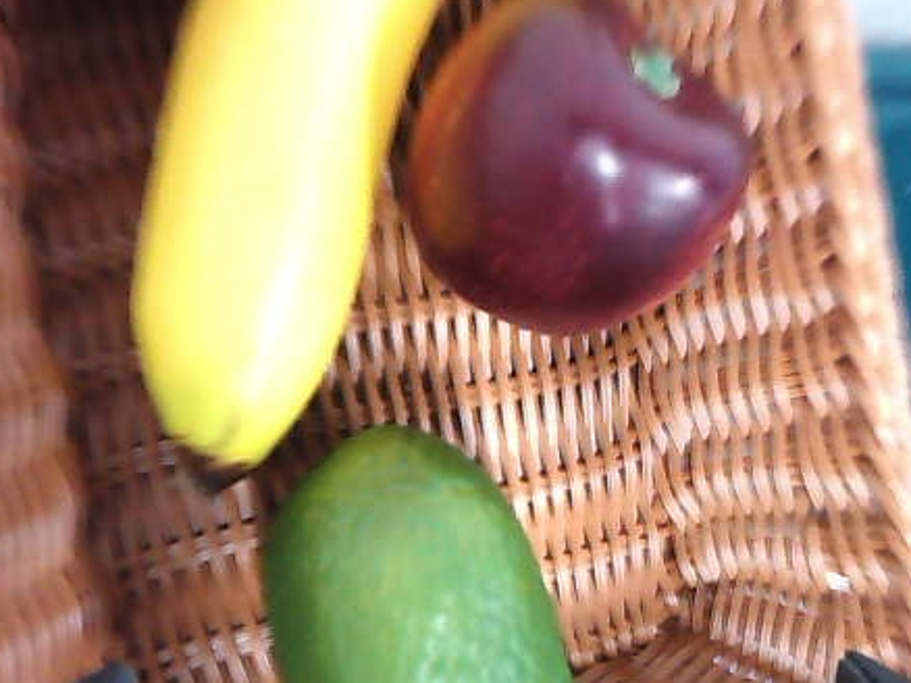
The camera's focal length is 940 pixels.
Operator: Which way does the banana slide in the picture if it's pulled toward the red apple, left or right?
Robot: right
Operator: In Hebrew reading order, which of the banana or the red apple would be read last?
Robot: the banana
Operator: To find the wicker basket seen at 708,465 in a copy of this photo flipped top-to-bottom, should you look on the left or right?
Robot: right
